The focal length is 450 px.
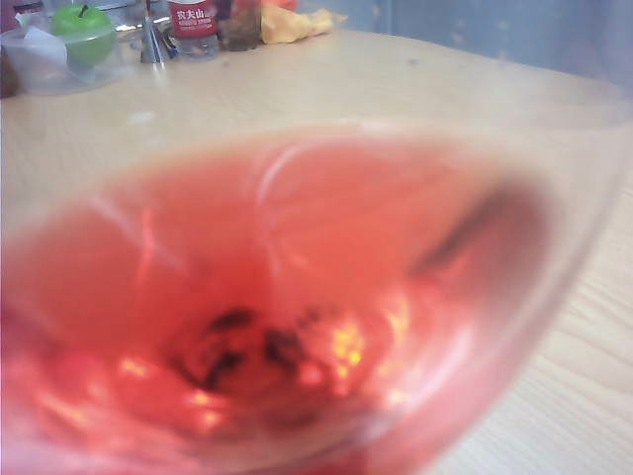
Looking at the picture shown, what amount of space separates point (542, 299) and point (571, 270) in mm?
35

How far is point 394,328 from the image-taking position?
0.24 metres

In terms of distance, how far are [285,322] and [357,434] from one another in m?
0.07

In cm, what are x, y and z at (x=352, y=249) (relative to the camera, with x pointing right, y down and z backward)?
(2.0, 0.9, -29.7)

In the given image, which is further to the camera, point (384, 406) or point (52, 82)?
point (52, 82)

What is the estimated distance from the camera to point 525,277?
0.878 ft

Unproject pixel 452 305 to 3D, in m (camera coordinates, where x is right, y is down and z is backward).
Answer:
(0.072, 0.038, -0.250)

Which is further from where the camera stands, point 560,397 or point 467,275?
point 467,275

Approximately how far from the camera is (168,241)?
1.034 ft

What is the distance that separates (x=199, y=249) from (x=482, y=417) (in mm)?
201

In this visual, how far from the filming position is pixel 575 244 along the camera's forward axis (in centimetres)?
29.1

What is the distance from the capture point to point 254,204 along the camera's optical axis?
0.35m

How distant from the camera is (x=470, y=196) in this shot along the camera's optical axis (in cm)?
35.1

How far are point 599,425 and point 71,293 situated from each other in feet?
0.93

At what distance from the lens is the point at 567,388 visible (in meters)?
0.20

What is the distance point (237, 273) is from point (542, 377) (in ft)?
0.58

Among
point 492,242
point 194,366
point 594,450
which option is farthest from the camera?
point 492,242

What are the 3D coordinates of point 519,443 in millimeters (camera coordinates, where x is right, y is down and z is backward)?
(79, 83, -180)

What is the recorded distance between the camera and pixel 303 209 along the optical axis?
0.35 meters

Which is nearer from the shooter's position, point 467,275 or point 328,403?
point 328,403

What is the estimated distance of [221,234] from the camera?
1.052 ft

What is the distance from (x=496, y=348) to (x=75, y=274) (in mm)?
255

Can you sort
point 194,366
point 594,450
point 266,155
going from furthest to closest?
point 266,155 > point 194,366 > point 594,450
